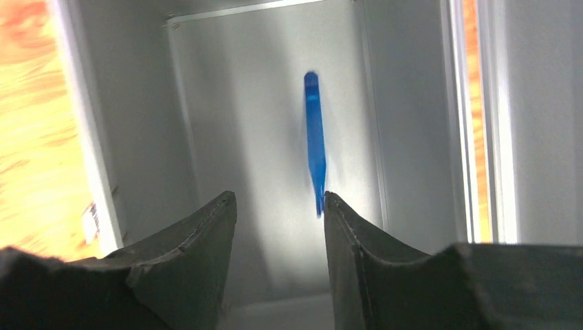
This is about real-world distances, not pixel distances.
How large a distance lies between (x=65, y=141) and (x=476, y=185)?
28.3 cm

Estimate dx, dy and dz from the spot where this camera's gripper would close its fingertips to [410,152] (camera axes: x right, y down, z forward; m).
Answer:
(0.080, -0.024, 0.031)

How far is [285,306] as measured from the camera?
255mm

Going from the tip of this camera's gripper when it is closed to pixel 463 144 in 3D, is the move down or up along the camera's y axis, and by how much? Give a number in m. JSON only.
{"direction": "up", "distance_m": 0.026}

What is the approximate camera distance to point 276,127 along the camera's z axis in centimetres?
23.4

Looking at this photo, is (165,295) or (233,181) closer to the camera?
(165,295)

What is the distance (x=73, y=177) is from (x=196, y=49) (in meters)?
0.145

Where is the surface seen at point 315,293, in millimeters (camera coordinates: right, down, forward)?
(23, 112, 254)

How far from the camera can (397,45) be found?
179 millimetres

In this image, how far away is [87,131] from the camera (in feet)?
0.386

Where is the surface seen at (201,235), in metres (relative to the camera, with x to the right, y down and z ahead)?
(-0.028, 0.023, 0.094)

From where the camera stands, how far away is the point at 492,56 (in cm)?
11.4

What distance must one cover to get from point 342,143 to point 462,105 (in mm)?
121

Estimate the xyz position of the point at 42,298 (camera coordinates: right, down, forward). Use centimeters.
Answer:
(-3.3, 1.8, 3.9)

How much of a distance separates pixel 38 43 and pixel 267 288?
0.267m

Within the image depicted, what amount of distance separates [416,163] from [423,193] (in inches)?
0.70

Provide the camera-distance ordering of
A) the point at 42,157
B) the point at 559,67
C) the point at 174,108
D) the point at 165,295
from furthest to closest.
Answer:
the point at 42,157 > the point at 174,108 > the point at 559,67 > the point at 165,295

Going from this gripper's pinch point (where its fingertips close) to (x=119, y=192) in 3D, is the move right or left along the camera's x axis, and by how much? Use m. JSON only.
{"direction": "left", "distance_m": 0.068}

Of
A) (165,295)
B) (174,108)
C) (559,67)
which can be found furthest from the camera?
(174,108)

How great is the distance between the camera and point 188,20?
0.223 meters

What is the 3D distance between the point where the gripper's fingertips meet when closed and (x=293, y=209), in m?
0.096

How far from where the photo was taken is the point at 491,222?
12.2 centimetres

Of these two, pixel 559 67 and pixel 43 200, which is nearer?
pixel 559 67

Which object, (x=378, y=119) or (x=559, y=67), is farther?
(x=378, y=119)

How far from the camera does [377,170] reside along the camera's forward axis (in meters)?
0.239

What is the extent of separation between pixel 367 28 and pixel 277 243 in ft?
0.605

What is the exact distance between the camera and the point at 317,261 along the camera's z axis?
0.819 feet
